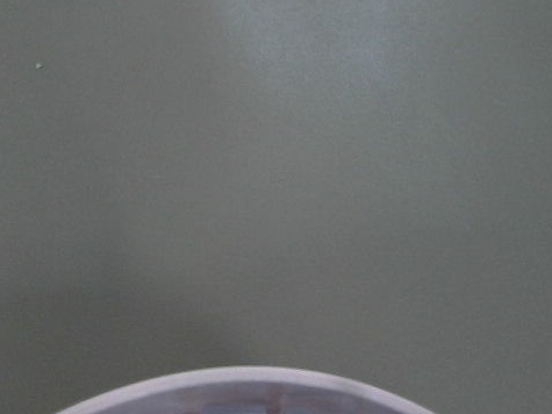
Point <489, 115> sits 281 mm from the camera.
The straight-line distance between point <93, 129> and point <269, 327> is 120 mm.
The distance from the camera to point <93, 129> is 250 mm.
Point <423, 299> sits 246 mm from the camera.
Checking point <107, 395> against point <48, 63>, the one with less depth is point <107, 395>.
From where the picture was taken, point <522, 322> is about 249 mm away.
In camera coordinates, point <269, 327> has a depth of 232 mm.
